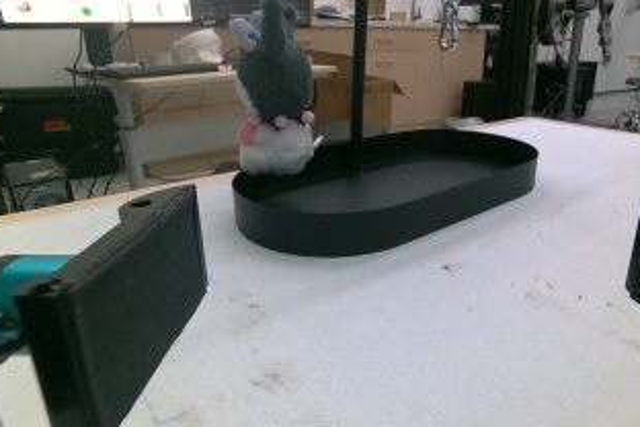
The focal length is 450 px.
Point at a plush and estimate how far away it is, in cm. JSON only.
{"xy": [273, 66], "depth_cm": 30.8}
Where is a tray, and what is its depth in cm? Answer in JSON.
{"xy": [384, 187], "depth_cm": 40.1}
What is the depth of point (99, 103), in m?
2.336
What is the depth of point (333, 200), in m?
0.368
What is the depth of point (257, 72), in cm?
31.1
